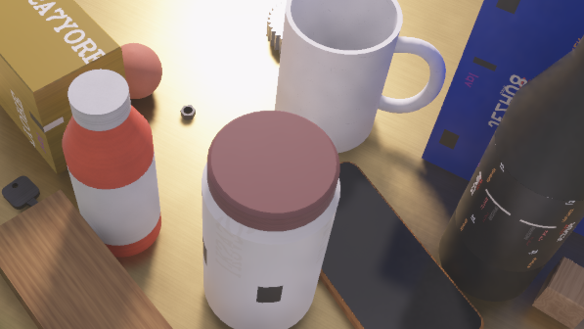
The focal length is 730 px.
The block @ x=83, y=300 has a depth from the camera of 0.39 metres.
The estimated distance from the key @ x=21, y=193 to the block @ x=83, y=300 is 0.11 metres.
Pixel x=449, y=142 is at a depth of 0.49 metres.
